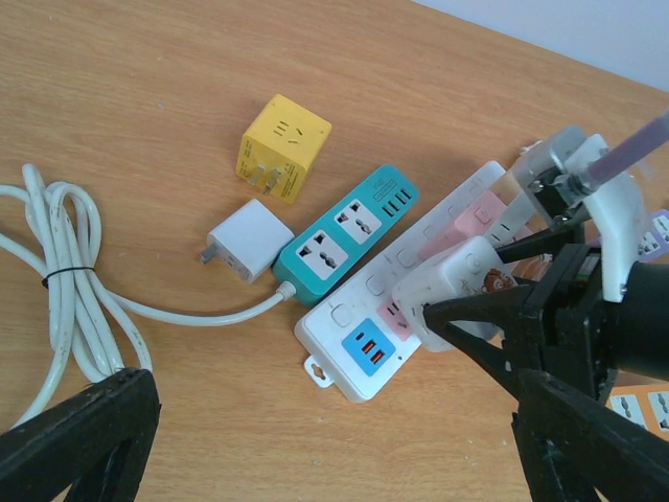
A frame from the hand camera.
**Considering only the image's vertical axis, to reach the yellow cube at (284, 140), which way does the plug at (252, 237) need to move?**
up

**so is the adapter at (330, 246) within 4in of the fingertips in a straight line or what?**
Nope.

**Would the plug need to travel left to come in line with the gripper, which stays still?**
Nope.

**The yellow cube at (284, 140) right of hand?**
Nope.

